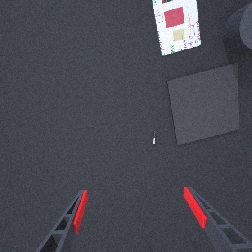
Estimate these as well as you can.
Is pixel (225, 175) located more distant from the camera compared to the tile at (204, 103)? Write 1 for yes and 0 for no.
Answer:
1
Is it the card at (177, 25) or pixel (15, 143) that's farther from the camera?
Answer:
pixel (15, 143)
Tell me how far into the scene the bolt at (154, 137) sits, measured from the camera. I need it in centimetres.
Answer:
22.6
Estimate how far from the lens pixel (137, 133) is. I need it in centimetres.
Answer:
22.7
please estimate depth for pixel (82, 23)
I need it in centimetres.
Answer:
18.2
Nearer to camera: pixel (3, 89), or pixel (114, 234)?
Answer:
pixel (3, 89)
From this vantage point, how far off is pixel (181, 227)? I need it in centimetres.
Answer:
28.6
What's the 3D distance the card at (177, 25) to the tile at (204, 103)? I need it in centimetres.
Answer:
11.4
